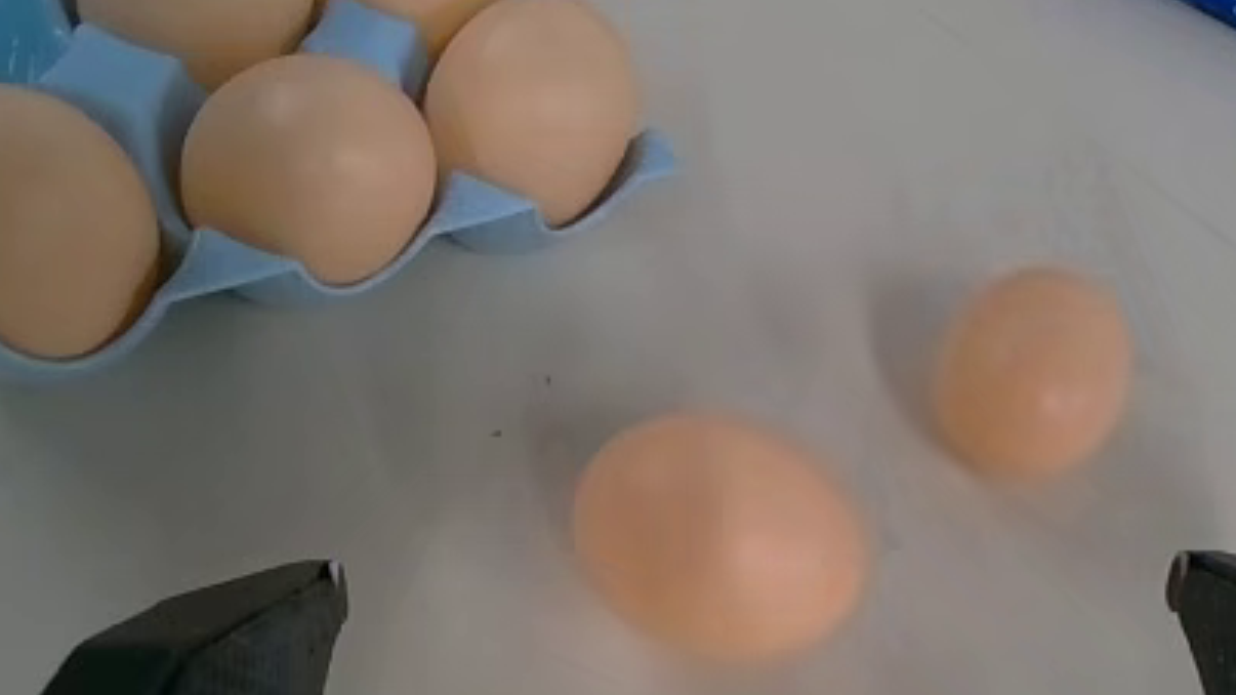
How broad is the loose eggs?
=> Approximately 4.5 cm.
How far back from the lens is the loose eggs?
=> The camera is 17.1 cm from the loose eggs.
